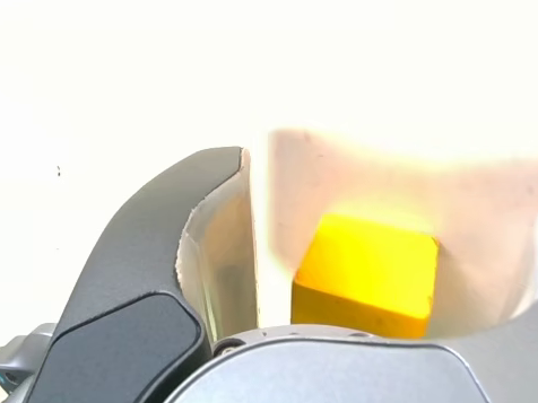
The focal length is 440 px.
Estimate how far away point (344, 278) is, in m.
0.13
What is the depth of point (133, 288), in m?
0.07
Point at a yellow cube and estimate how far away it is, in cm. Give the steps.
Location: (367, 273)
Endpoints: (301, 266), (434, 286)
Span in pixels = sqrt((434 - 301)^2 + (286 - 266)^2) = 134 px
True span ≈ 4.0 cm
Depth = focal length * true span / span in pixels = 440 * 4.0 / 134 = 13.1 cm
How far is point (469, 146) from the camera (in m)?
0.13
